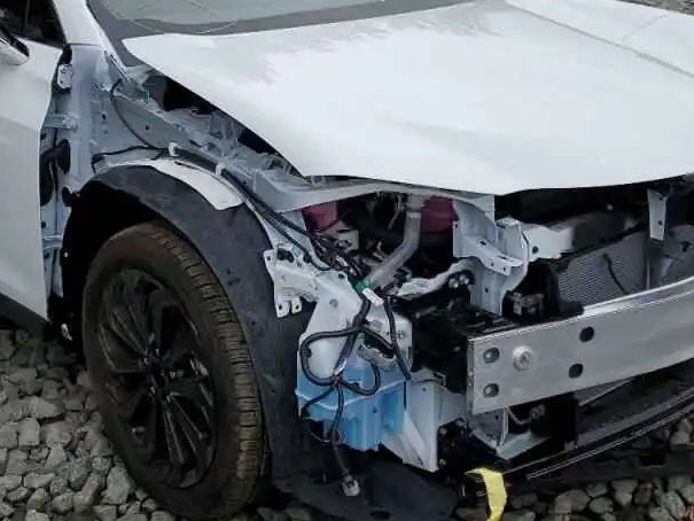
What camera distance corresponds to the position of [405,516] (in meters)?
2.83

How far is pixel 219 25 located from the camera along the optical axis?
3.55m

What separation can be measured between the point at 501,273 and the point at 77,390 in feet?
5.82

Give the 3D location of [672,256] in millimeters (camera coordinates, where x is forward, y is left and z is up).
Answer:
(3254, -870, 14)

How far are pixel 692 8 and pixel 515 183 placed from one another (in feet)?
27.6

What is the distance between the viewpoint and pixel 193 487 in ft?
10.3

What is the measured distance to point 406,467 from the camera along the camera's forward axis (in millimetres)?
2903

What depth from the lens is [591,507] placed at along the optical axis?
334 centimetres

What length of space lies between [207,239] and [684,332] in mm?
1188

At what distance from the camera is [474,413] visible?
2.70 metres

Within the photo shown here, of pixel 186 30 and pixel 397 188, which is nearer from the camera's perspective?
pixel 397 188

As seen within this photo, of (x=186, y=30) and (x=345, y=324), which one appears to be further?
(x=186, y=30)

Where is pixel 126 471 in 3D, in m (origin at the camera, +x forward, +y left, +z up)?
(3.43, 0.63, -0.60)

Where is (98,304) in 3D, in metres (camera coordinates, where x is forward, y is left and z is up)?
(3.30, 0.70, -0.12)

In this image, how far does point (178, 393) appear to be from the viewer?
3.13 metres

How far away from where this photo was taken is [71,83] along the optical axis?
3.32 meters

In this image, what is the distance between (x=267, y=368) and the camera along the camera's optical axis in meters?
2.84

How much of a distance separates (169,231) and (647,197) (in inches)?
48.5

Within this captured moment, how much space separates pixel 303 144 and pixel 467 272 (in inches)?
19.3

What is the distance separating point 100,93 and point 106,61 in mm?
92
